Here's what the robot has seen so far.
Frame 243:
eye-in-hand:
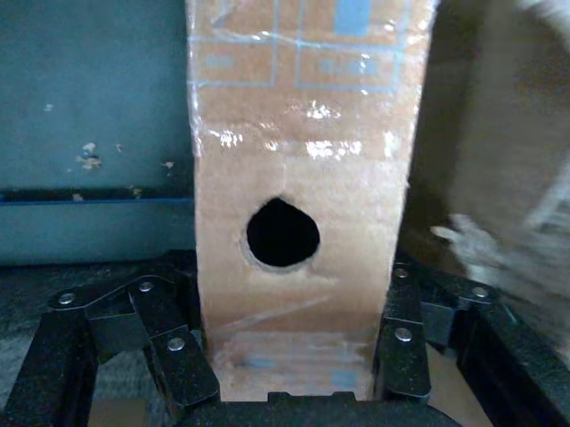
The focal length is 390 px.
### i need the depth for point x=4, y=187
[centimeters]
23.0

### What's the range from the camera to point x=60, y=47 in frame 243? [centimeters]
21.5

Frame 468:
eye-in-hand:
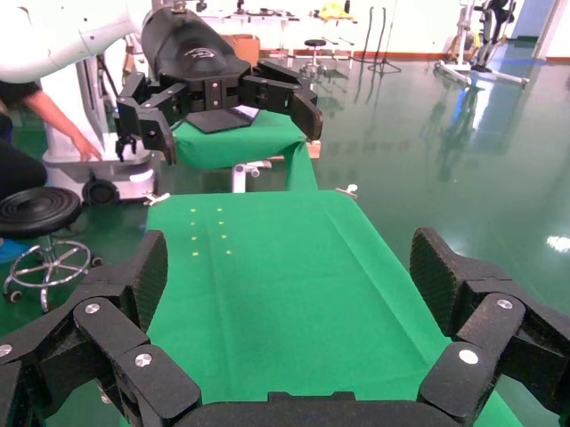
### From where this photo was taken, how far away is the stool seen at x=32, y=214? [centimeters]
116.2

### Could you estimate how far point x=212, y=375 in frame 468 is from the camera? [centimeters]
59.1

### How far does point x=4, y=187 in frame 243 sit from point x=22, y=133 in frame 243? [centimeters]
3.6

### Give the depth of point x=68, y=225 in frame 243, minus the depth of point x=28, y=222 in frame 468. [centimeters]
-89.6

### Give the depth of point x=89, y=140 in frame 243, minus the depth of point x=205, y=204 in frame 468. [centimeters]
-77.5

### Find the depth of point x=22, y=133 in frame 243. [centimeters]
22.5

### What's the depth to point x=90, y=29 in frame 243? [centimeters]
21.5

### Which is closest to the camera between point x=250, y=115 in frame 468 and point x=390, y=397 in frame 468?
point x=390, y=397 in frame 468

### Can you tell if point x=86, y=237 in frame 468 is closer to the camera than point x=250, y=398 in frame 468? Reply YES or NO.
NO

